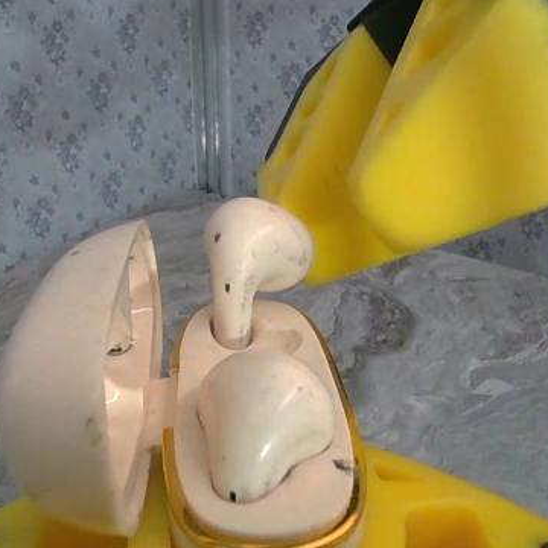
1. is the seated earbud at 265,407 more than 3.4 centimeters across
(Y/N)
N
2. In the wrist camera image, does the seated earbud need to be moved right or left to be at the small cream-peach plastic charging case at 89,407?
left
